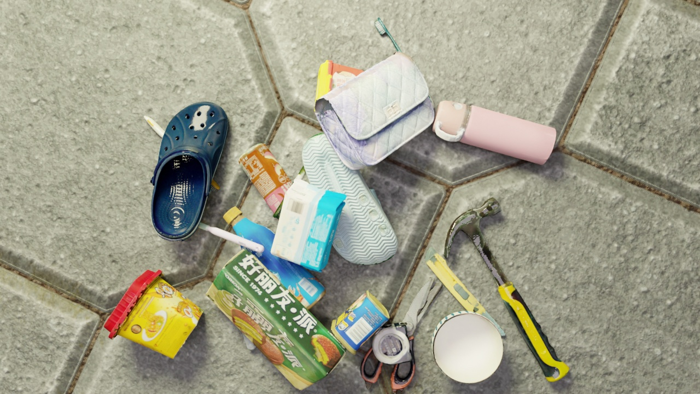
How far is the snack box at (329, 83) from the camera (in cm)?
86.4
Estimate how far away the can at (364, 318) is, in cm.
84.2
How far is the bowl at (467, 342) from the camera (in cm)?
85.0
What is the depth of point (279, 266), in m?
0.836
